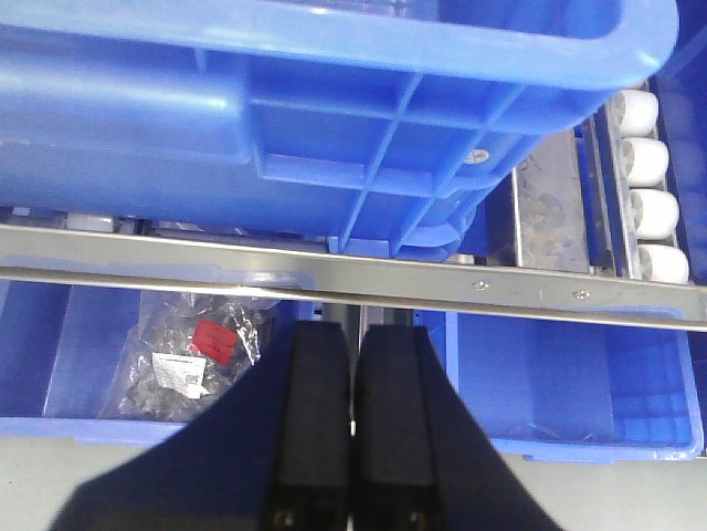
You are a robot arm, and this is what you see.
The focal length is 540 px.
Question: camera distance: the spot at 307,217 less than the spot at 94,20? Answer yes or no.
Answer: No.

Question: Please tell me whether the spot at 122,18 or the spot at 645,507 is farther from the camera. Reply in plain English.
Answer: Looks like the spot at 645,507.

Question: As seen in the photo, which lies farther from the camera: the spot at 524,113 or the spot at 494,456? Reply in plain English.
Answer: The spot at 524,113 is more distant.

Question: Depth estimate for the spot at 223,457, please. Reply in plain English.
Answer: About 0.073 m.

Question: What distance separates the spot at 223,457 from the spot at 645,507? Reply in plain English.
Answer: I'd say 1.140 m.

Question: How long would a straight line from the spot at 494,456 to the spot at 524,113 be? Reply in plain English.
Answer: Looks like 0.109 m.

